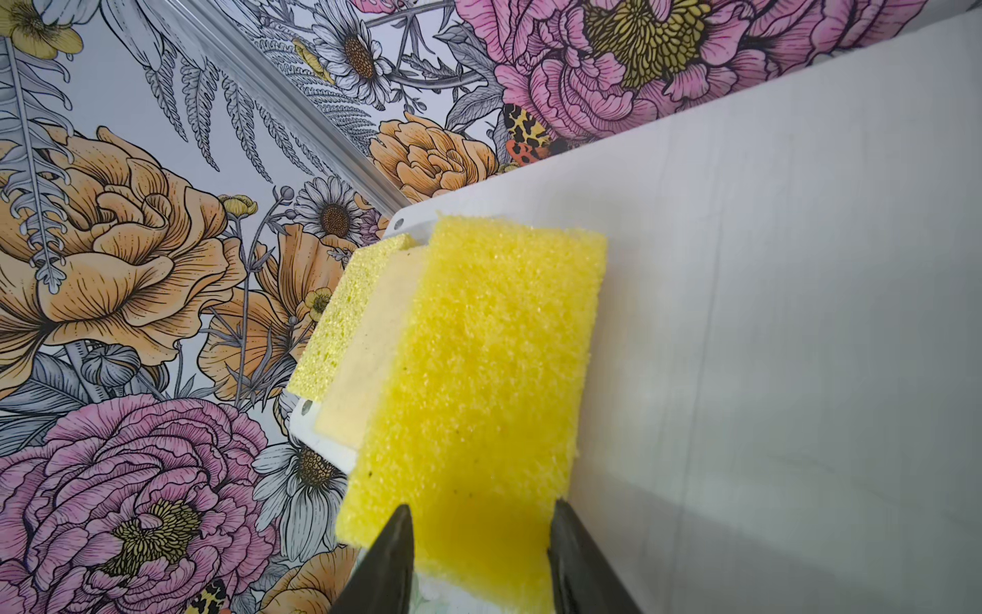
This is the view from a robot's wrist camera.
Operator: Does the end effector have to travel left to line up with the pale yellow sponge at (x=312, y=378)? (yes/no)
Robot: Yes.
Operator: What distance is the pale yellow sponge at (x=312, y=378) from the camera at?
Robot: 0.235 metres.
Operator: What's the along-axis gap between the gripper tips and the golden yellow sponge at (x=468, y=448)?
Robot: 0.019 metres.
Operator: how far to strafe and how far to raise or lower to aim at the golden yellow sponge at (x=468, y=448)
Robot: 0.003 metres left, then 0.006 metres up.
